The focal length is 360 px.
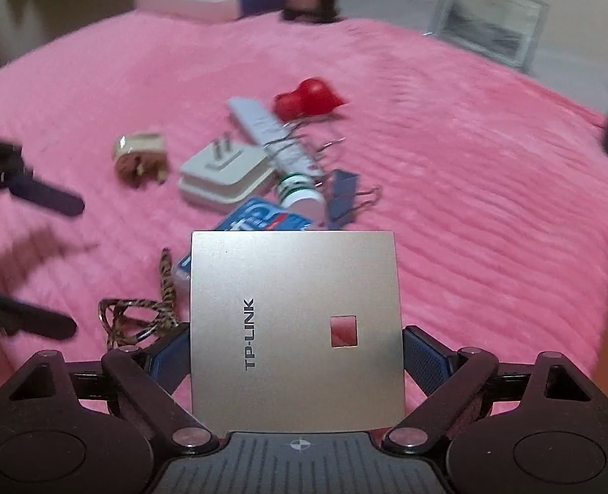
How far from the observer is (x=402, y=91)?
40.1cm

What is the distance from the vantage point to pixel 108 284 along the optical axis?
0.695ft

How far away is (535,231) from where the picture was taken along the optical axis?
25.6 centimetres

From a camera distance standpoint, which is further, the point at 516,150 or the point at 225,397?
the point at 516,150

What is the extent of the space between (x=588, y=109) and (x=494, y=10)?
26.8cm

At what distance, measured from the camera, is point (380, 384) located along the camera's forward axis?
130 millimetres

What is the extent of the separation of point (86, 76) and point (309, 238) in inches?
21.35

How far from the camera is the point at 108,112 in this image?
1.248 feet

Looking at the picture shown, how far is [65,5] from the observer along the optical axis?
111.7cm

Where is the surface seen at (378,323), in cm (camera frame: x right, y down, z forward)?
(2.8, 2.9, 13.6)

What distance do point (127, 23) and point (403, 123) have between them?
0.719 metres

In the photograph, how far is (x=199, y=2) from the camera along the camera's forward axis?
0.628 m

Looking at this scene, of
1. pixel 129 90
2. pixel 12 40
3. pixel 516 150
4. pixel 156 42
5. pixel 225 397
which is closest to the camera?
pixel 225 397

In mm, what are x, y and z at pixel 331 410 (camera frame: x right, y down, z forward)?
(10, 59, 126)

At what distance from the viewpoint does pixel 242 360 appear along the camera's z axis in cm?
12.7

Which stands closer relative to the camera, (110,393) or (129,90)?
(110,393)

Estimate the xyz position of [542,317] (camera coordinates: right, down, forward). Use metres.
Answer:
(0.154, 0.046, 0.200)

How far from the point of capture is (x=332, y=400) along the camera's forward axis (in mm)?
127

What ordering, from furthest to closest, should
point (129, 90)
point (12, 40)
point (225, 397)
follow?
point (12, 40) → point (129, 90) → point (225, 397)

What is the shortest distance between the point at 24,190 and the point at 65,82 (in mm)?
416

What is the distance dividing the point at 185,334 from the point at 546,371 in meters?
0.113

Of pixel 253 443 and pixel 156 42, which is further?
pixel 156 42

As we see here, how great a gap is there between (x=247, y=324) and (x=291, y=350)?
0.059 ft
